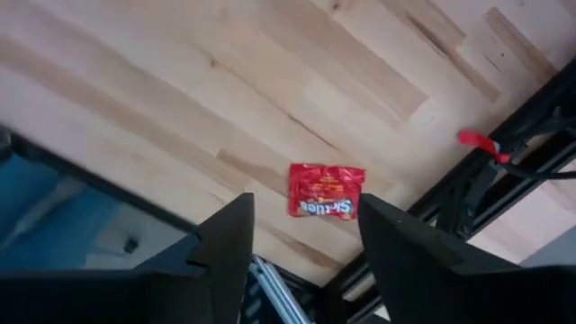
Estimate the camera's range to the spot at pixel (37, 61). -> ~10.7 inches
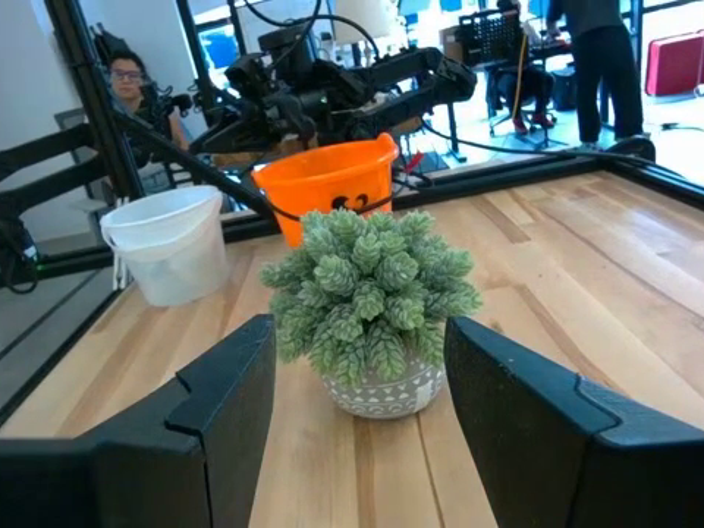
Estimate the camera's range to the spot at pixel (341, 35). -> ~27.5 inches
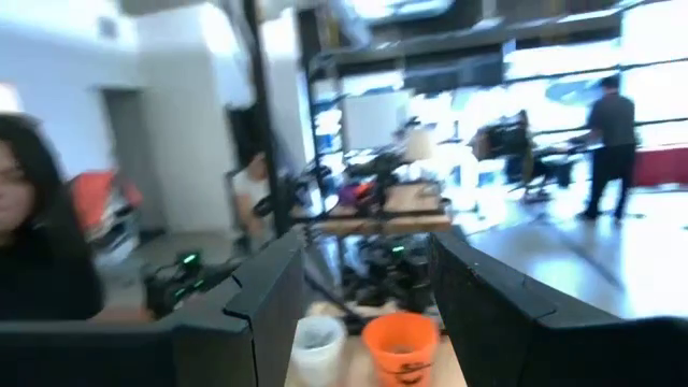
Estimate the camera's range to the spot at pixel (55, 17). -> ~134.5 inches
